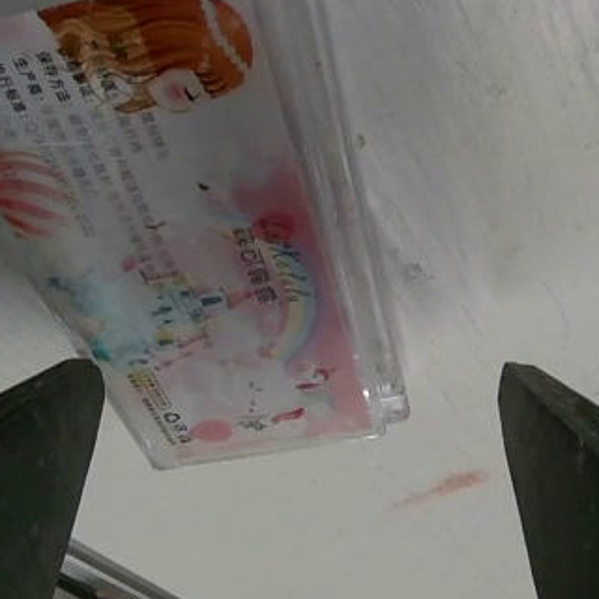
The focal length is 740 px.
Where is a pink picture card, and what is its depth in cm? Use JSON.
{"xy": [169, 210], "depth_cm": 12.5}
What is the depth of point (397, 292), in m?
0.161
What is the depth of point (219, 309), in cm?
14.1
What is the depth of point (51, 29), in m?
0.104
